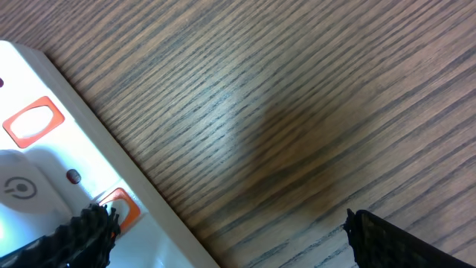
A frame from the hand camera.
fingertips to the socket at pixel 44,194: 0.072 m
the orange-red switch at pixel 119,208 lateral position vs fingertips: left 0.052 m
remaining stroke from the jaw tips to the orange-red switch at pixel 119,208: 0.011 m
